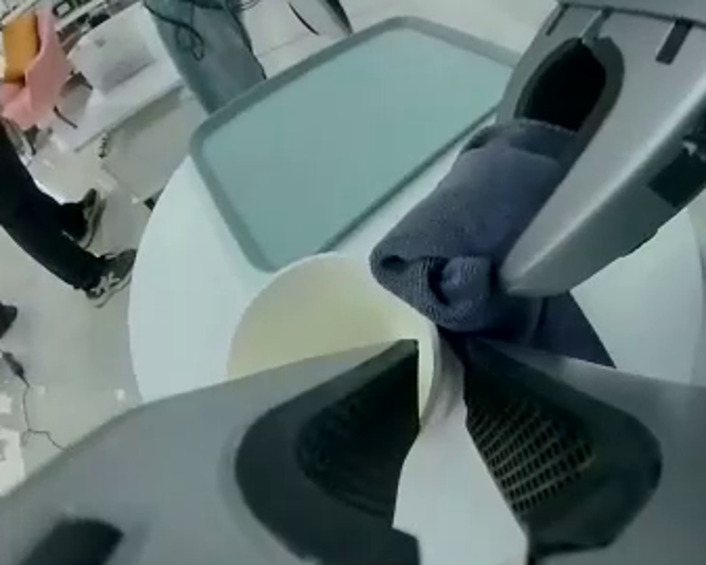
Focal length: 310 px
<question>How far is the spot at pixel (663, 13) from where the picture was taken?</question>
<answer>Roughly 3.4 cm from the viewpoint.</answer>
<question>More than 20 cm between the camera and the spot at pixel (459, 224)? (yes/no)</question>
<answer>no</answer>
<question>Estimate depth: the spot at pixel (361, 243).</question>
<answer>23.1 cm.</answer>
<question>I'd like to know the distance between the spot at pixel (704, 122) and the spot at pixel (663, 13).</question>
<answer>roughly 3.2 cm</answer>
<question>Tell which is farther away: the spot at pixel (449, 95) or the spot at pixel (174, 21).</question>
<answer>The spot at pixel (174, 21) lies farther out.</answer>
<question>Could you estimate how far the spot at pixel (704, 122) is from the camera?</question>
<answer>Roughly 3.5 cm from the viewpoint.</answer>
